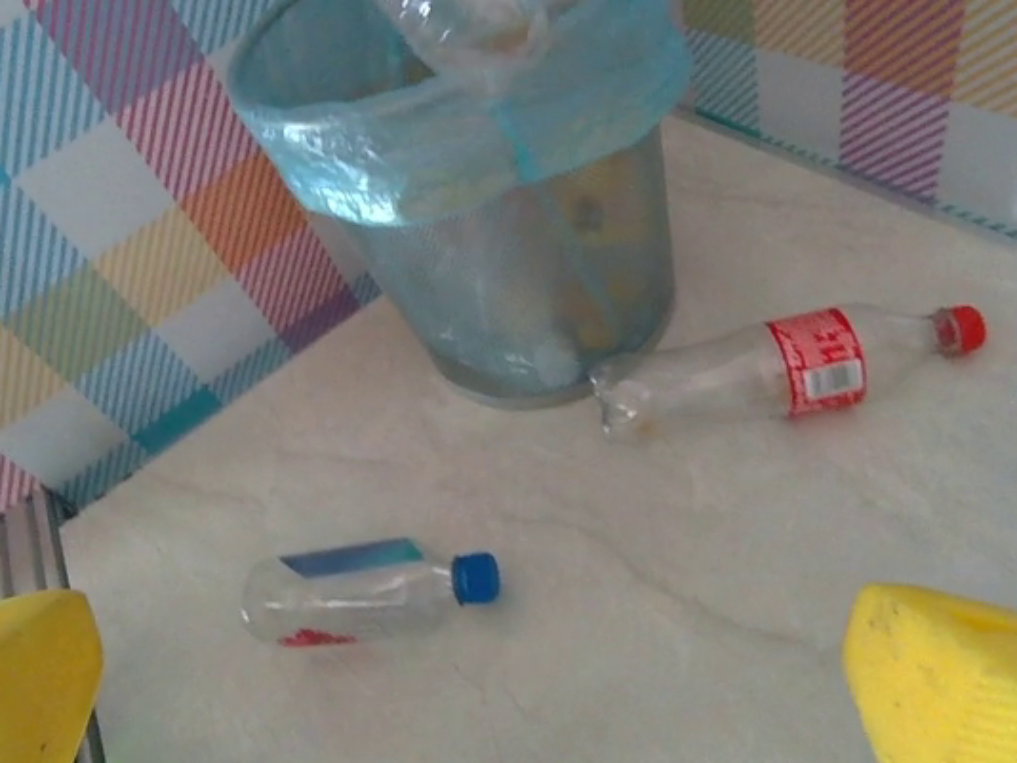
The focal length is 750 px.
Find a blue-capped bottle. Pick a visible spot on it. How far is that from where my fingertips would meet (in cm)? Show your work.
Where the fingertips would meet: pixel (469, 627), depth ≈ 9.3 cm
Blue-capped bottle: pixel (366, 590), depth ≈ 46.5 cm
Forward = object depth - fingertip depth = 46.5 - 9.3 = 37.2 cm
Right of the fingertips ≈ -5.8 cm
Down from the fingertips ≈ 11.8 cm
Distance = √(forward² + right² + down²) = √(37.2² + (-5.8)² + 11.8²) = 39.5 cm
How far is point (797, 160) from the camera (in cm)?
66.5
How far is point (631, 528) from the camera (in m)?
0.480
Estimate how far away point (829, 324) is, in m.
0.462
